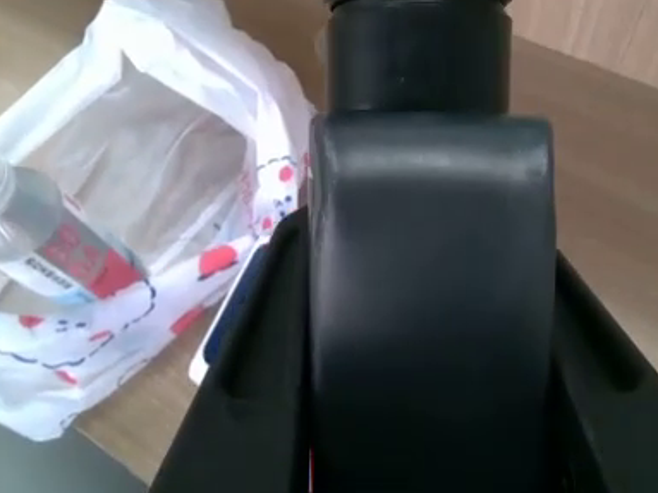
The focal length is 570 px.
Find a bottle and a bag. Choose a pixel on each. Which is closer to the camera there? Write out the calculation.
Bottle: pixel (24, 231), depth ≈ 29.5 cm
Bag: pixel (162, 121), depth ≈ 50.0 cm
Comparison: 29.5 < 50.0
Closer to the camera: bottle
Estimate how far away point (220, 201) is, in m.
0.468
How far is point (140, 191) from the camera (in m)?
0.471
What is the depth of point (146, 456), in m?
0.396
